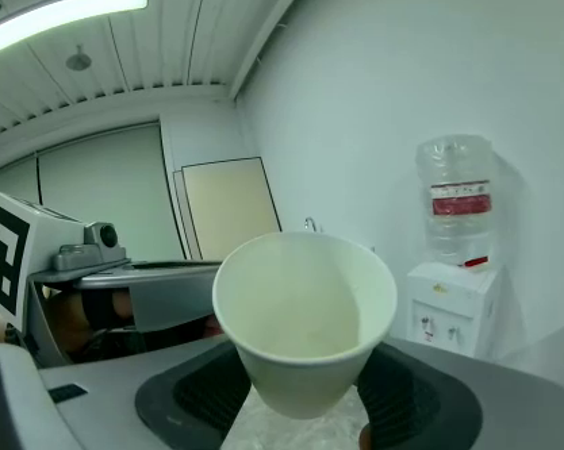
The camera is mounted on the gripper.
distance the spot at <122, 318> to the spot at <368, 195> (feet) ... 3.9
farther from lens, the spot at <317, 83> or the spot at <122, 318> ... spot at <317, 83>
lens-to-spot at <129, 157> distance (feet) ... 7.2
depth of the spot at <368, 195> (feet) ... 3.7
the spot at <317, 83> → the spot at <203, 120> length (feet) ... 5.6
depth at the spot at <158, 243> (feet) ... 7.4
